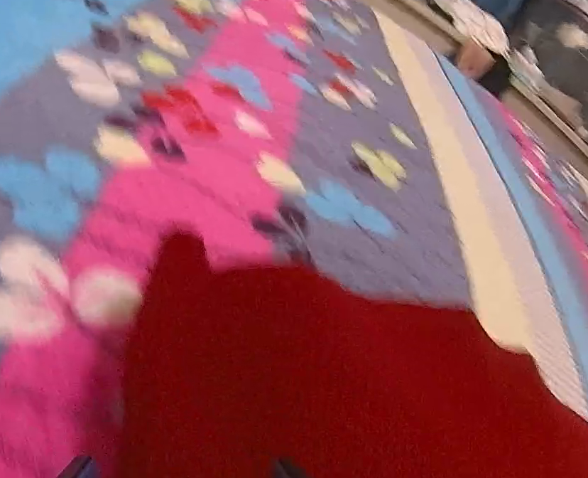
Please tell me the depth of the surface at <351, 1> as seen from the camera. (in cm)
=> 126.4
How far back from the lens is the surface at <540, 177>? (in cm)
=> 113.7
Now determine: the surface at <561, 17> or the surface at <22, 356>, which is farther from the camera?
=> surface at <561, 17>
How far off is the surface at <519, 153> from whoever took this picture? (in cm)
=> 115.4
